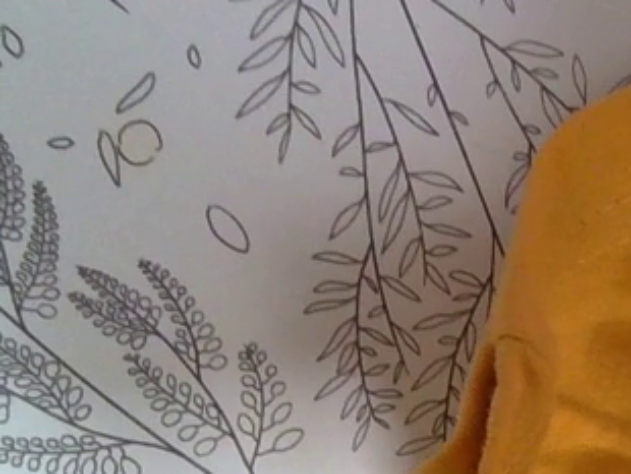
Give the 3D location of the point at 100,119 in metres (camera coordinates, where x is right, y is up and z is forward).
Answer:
(-0.028, 0.016, 0.113)

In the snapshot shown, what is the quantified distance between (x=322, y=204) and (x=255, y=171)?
0.011 meters

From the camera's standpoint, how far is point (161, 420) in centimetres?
11.7

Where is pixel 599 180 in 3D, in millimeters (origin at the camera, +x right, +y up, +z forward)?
(43, 9, 116)

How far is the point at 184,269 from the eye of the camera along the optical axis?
0.380 feet

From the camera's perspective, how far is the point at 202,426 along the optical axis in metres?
0.117

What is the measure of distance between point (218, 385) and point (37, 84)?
4.7 centimetres

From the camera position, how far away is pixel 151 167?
115mm

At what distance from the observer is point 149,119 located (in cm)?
11.4

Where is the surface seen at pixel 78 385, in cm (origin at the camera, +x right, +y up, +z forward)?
(-3.2, -2.1, 11.5)

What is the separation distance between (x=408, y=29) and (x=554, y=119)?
0.087ft

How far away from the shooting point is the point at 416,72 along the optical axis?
4.66 inches

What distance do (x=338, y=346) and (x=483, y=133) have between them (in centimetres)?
3.9

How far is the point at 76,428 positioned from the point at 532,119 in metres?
0.081

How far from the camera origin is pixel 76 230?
0.114 m

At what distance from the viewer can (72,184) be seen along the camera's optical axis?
114mm

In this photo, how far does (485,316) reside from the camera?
0.399 feet

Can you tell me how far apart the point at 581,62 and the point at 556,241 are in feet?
0.095
